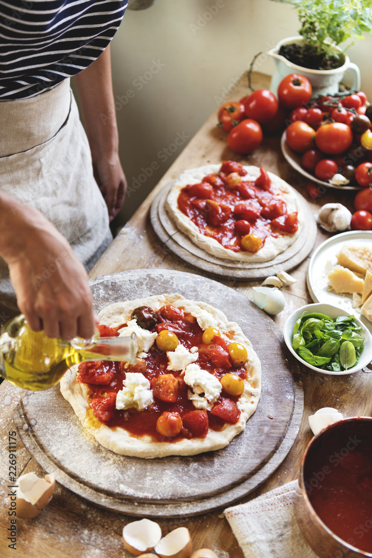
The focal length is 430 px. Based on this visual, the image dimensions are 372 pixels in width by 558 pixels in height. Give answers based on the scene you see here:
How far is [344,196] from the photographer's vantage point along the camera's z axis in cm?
265

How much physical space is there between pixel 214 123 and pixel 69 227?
1.41 meters

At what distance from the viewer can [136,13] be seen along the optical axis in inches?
144

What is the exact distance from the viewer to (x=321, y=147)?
8.57 ft

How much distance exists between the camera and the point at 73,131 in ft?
7.11

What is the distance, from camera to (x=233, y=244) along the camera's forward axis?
2.24 meters

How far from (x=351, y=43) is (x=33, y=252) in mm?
2682

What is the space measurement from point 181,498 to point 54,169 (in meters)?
1.52

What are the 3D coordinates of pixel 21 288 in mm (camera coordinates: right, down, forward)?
(-416, 25, 1096)

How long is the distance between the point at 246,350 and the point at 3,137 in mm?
1311

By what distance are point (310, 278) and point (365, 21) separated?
1.59m

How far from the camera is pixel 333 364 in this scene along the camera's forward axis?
5.74 feet

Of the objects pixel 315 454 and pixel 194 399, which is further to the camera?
pixel 194 399

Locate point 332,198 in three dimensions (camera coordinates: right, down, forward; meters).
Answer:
(0.89, -0.49, 2.64)

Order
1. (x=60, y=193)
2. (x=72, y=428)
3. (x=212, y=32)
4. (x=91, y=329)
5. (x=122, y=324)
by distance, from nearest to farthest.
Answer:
(x=91, y=329) → (x=72, y=428) → (x=122, y=324) → (x=60, y=193) → (x=212, y=32)

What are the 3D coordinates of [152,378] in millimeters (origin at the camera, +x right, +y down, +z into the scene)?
(-127, 375, 1642)

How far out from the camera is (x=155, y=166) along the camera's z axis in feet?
14.3

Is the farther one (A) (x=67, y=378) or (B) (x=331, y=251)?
(B) (x=331, y=251)

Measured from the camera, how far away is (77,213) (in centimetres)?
223

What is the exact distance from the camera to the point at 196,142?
9.49ft

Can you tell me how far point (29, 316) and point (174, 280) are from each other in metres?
0.98

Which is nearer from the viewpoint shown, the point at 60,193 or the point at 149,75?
the point at 60,193

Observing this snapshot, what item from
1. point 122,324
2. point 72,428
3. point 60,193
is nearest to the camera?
point 72,428
